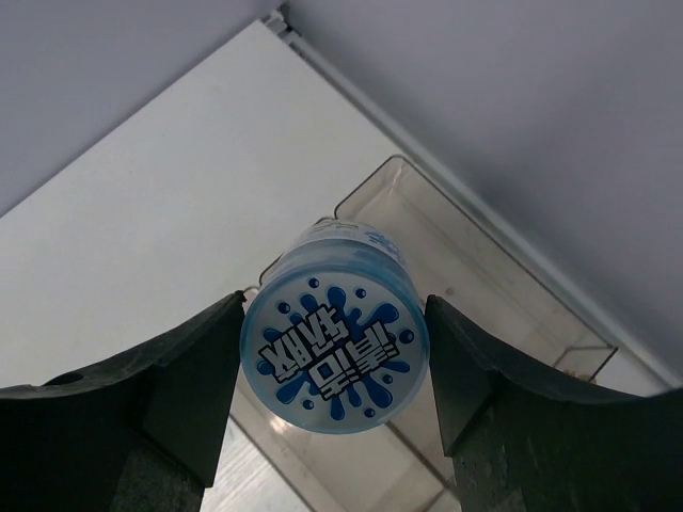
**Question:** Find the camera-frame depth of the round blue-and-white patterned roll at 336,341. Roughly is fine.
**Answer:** 136 mm

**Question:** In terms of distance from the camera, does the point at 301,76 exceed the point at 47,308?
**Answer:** yes

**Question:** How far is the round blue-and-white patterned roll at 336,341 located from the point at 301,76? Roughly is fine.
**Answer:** 366 mm

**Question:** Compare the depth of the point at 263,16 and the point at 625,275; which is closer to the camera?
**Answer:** the point at 625,275

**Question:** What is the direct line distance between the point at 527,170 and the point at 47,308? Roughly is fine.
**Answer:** 443 mm

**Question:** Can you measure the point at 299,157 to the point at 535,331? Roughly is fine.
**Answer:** 272 mm

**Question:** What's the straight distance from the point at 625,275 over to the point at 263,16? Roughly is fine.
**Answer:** 439 mm

